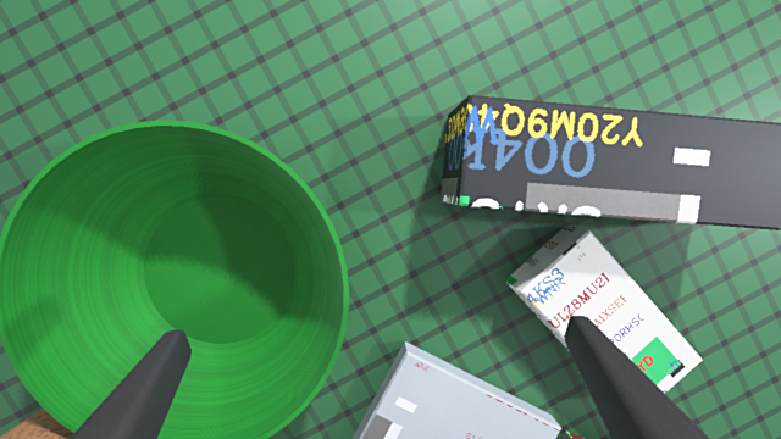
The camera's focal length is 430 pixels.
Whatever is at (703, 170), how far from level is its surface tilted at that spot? approx. 0°
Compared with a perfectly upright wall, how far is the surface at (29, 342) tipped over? approx. 16°
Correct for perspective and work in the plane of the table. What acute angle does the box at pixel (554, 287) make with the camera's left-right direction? approx. 47°
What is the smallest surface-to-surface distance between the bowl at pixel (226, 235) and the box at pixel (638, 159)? approx. 4 cm
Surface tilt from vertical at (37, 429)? approx. 0°
